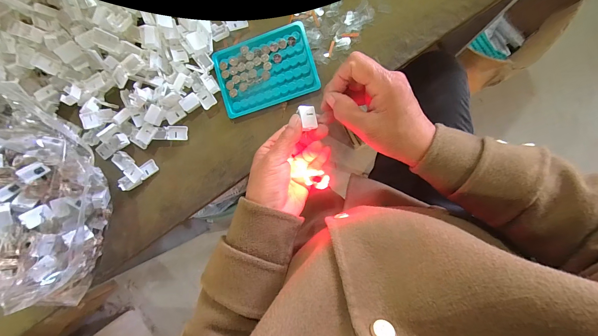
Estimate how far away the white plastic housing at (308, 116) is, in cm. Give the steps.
Endpoints: (303, 105), (310, 130)
Physical size ≈ 3.0 cm
Size in the image = √((310 - 303)² + (130 - 105)²) = 26 px
Focal length ≈ 260 px
Distance from the camera = focal length · physical size / size in the image = 260 · 3.0 / 26 = 30.0 cm
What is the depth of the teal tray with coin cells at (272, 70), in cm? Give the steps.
Endpoints: (218, 85), (312, 54)
Physical size ≈ 13.1 cm
Size in the image = √((312 - 218)² + (85 - 54)²) = 99 px
Distance from the camera = focal length · physical size / size in the image = 260 · 13.1 / 99 = 34.4 cm
